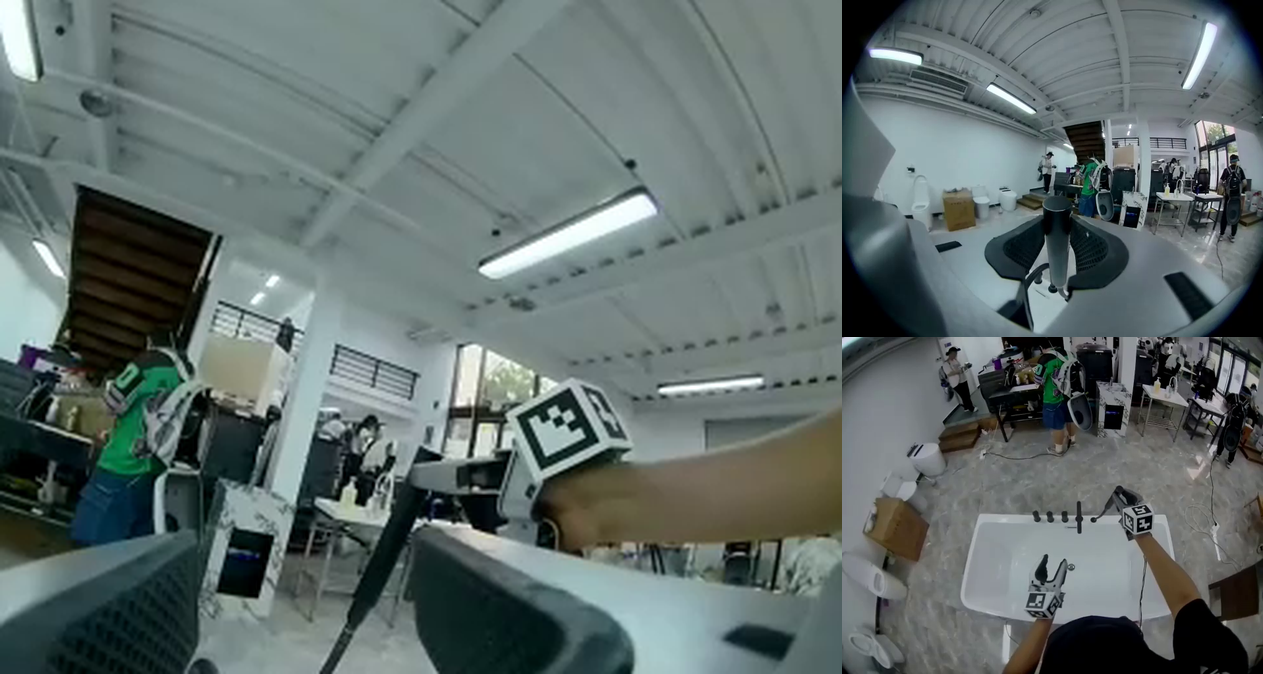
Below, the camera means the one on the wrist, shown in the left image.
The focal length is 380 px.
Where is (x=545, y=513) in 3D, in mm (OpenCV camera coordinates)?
(111, 146, 315)

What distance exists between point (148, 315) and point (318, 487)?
2533 mm

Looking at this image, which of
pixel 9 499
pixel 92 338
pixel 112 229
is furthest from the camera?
pixel 92 338

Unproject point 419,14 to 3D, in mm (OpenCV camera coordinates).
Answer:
(78, -1375, 1399)

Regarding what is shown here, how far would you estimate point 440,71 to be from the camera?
1.641 m

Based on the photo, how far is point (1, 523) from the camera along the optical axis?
1301 mm

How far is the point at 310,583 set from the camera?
2.792m

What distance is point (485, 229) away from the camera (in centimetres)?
282.7

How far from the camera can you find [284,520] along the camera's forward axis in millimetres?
2101

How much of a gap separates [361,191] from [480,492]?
2238mm

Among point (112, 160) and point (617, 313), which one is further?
point (617, 313)

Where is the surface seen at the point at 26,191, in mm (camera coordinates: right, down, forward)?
(-3330, -1386, 2091)

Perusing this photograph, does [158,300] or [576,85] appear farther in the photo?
[158,300]

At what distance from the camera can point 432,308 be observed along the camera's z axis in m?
3.808

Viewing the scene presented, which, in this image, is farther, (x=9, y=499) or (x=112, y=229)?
(x=112, y=229)

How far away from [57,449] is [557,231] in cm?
303.4

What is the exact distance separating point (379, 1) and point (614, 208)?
147.8 centimetres

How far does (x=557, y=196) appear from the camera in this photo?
239.6 centimetres

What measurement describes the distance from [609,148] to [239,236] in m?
2.627

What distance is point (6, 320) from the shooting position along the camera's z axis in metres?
3.091

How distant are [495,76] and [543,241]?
97.0 cm

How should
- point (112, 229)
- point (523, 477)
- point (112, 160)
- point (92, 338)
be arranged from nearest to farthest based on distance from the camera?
point (523, 477) < point (112, 160) < point (112, 229) < point (92, 338)

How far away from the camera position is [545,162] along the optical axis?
7.050 feet
